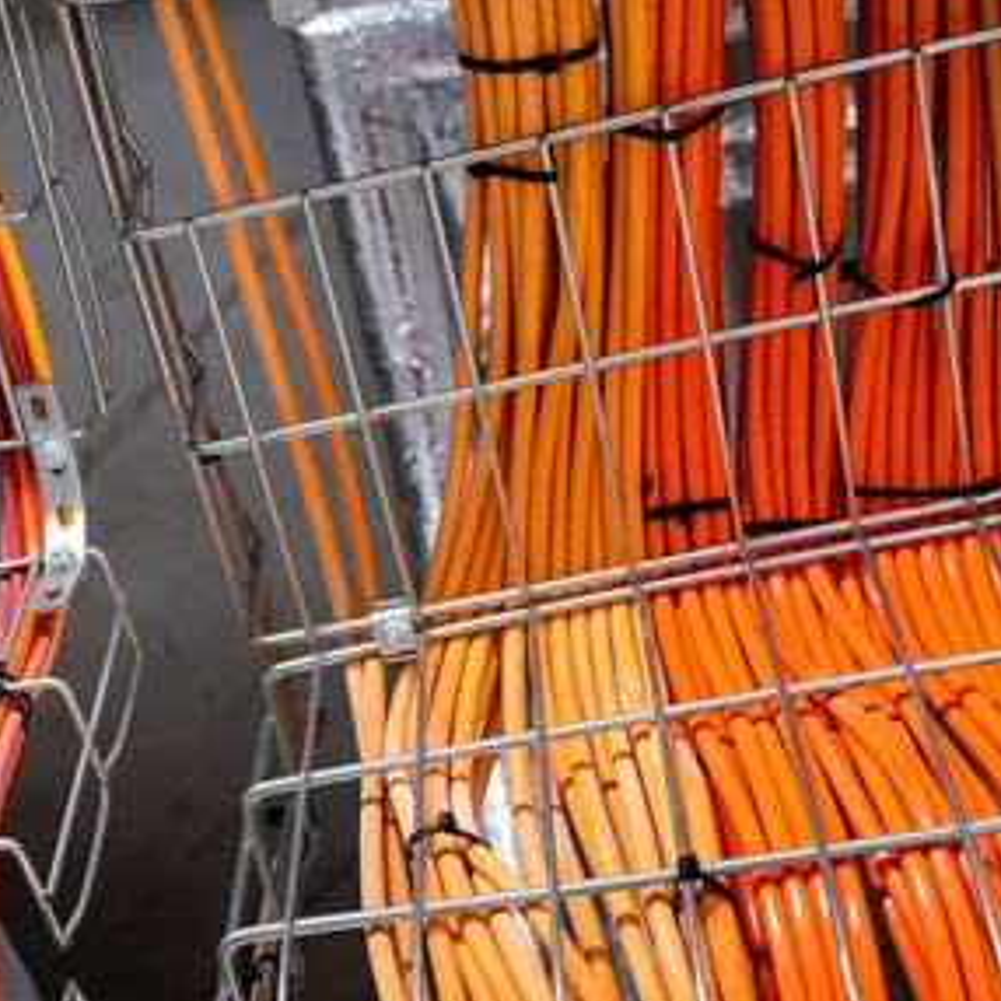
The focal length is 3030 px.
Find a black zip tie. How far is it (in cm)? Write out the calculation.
Pixel: (530, 61)
Edge pixels: (463, 68), (600, 50)
Apparent span = sqrt((600 - 463)^2 + (68 - 50)^2) = 138 px
Real span: about 4.9 cm
Distance = focal length * real span / apparent span = 3030 * 4.9 / 138 = 107.6 cm
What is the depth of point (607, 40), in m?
1.091
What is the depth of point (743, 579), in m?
1.172
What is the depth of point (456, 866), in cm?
107.4
